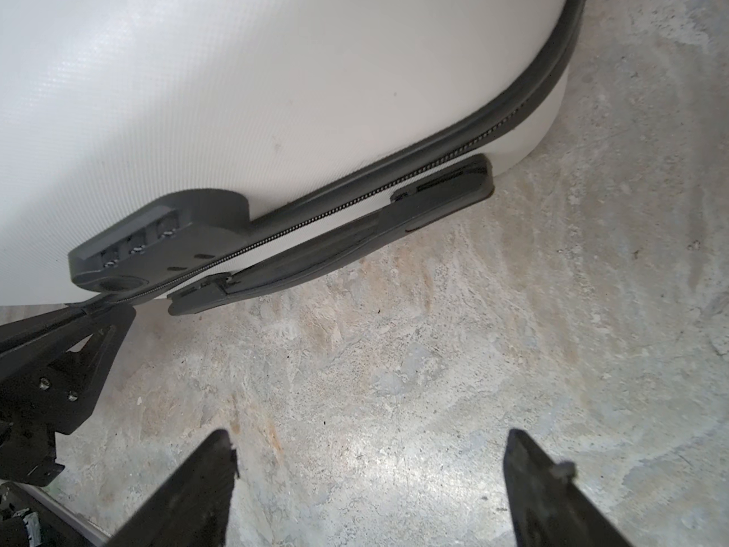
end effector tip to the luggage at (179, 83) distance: 9 cm
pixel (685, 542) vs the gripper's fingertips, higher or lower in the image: lower
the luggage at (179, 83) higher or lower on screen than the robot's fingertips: higher
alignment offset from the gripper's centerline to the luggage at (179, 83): 4 cm left, 8 cm up
